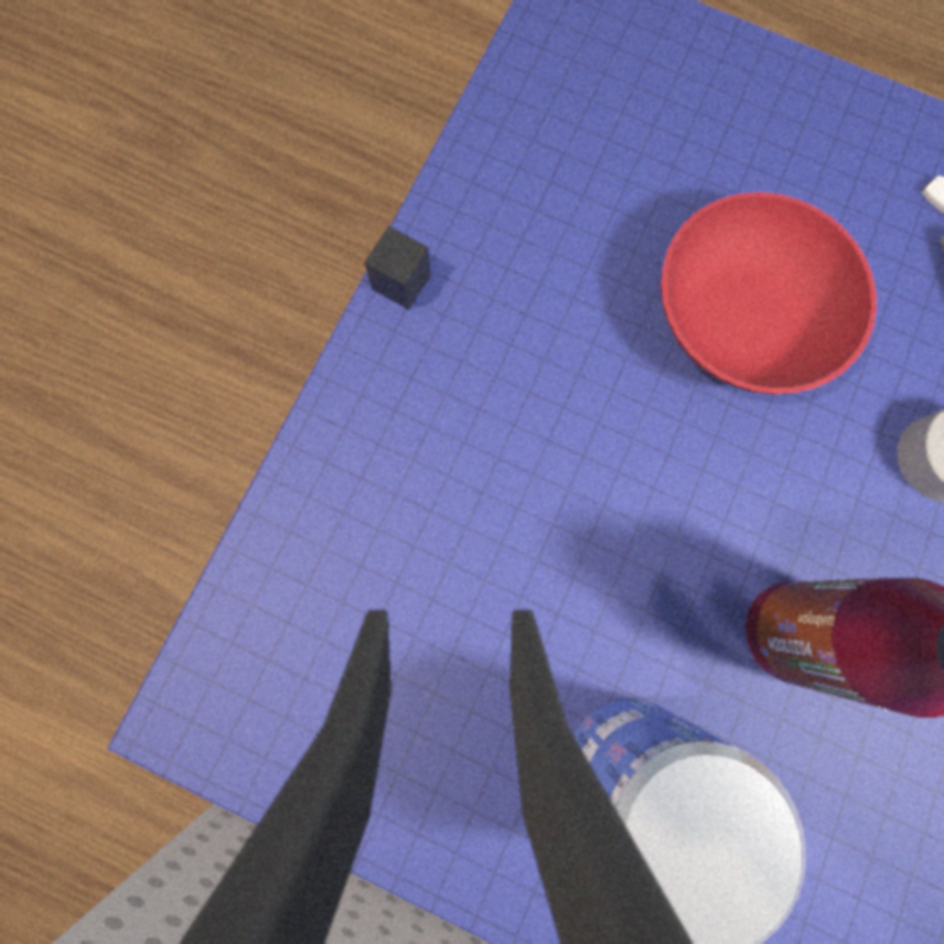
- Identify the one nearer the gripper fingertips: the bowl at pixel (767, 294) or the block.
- The block
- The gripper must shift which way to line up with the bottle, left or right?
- Right
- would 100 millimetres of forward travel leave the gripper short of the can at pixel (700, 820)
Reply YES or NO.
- NO
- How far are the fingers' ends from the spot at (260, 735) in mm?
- 269 millimetres
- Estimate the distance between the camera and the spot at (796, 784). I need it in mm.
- 344 millimetres
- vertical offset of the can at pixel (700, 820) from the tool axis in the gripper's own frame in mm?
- 128 millimetres down
